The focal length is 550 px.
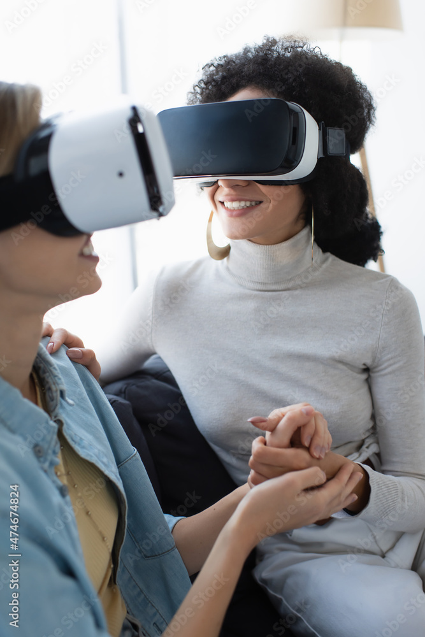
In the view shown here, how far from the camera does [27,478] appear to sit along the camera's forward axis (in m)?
0.59

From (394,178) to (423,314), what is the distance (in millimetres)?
592

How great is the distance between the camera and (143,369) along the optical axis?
1.33m

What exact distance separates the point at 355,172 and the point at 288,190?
0.23 meters

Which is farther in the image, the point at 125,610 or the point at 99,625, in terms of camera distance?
the point at 125,610

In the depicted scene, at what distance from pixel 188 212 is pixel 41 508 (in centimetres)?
220

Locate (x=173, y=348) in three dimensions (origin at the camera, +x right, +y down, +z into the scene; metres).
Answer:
(-0.08, 0.06, 1.18)

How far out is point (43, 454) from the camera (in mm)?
618

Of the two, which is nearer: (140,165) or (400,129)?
(140,165)

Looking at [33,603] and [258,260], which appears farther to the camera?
[258,260]

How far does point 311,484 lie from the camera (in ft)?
2.69

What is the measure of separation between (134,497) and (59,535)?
29cm

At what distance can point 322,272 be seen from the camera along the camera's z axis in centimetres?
119

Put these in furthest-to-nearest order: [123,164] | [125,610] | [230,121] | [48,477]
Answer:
[230,121] > [125,610] > [48,477] > [123,164]

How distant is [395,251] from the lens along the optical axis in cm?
243

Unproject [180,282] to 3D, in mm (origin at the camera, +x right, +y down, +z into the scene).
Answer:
(-72, -80, 1228)

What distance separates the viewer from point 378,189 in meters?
2.39

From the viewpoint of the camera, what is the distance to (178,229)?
2.70 metres

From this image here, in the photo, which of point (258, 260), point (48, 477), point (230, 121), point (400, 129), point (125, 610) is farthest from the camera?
point (400, 129)

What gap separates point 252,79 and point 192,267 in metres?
0.42

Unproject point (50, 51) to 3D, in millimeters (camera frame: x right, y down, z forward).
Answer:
(-614, -1014, 2104)

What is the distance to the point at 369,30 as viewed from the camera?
1.94 metres

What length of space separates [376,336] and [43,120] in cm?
76
